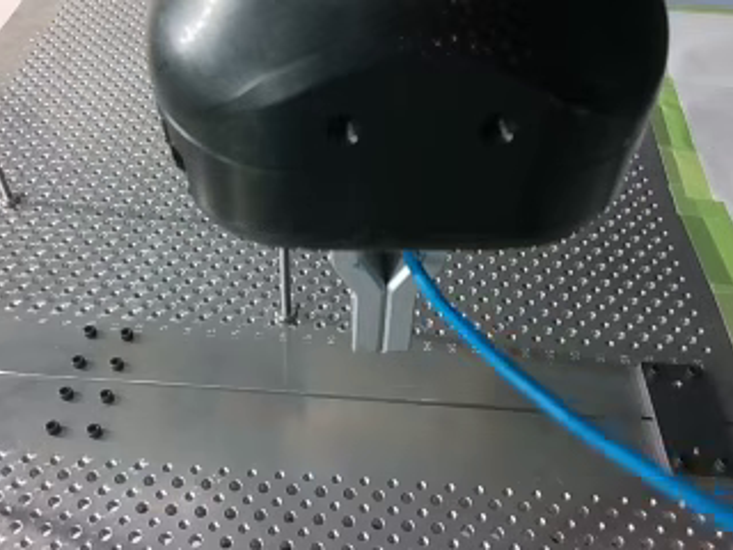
Tell me the distance from the viewpoint to the surface at (507, 338). Measure in inches. Leave out the unit.
23.2
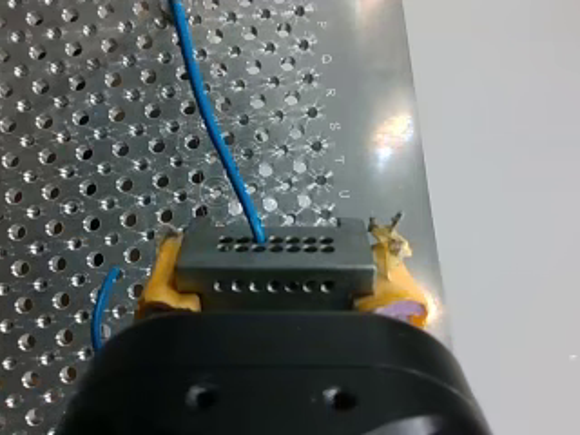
Tell me the distance from the viewpoint to the surface at (539, 89). Measure in inches. Leave out the unit.
13.2
